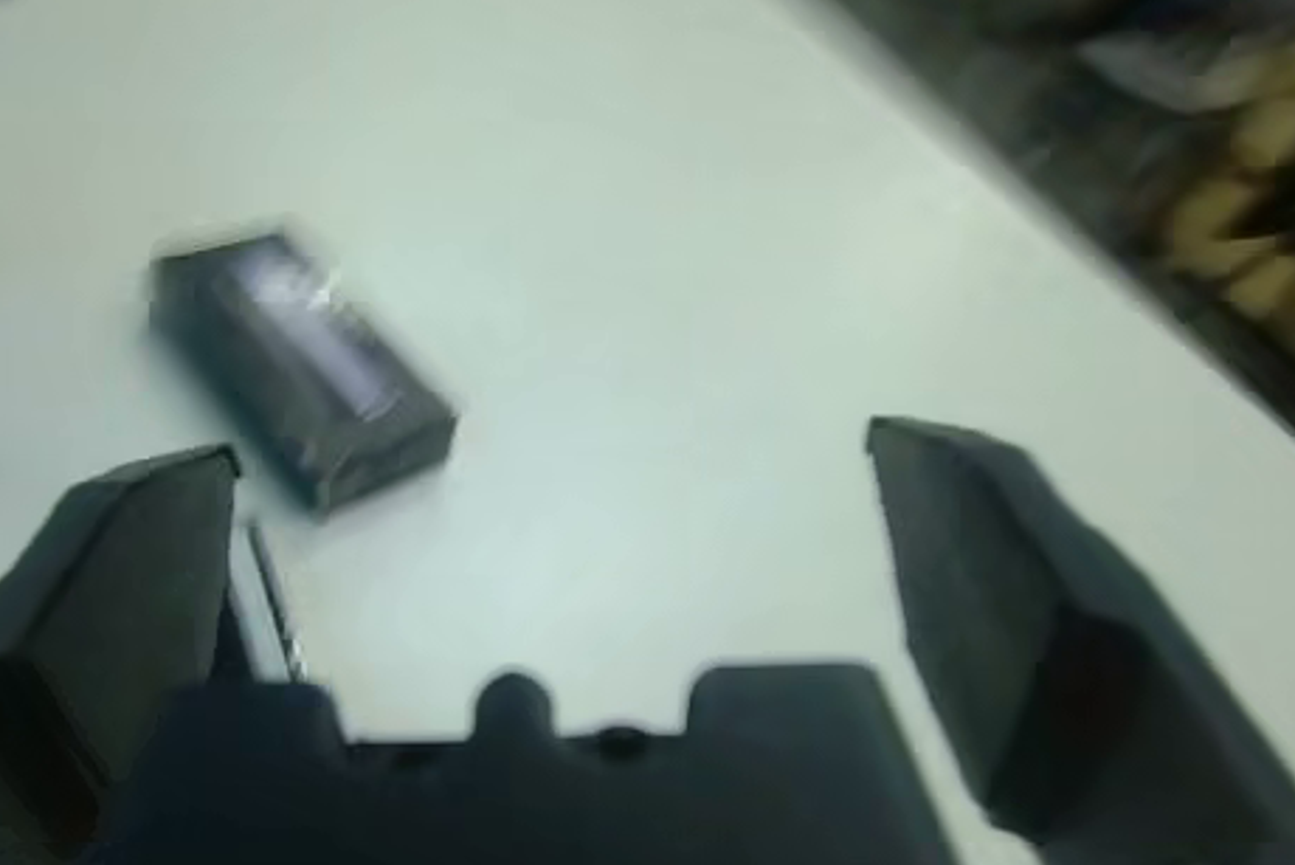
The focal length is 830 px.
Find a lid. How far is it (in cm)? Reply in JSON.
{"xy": [302, 367], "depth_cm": 28.1}
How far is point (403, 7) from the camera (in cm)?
54.4
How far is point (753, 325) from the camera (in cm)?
40.6
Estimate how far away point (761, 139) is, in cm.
54.7
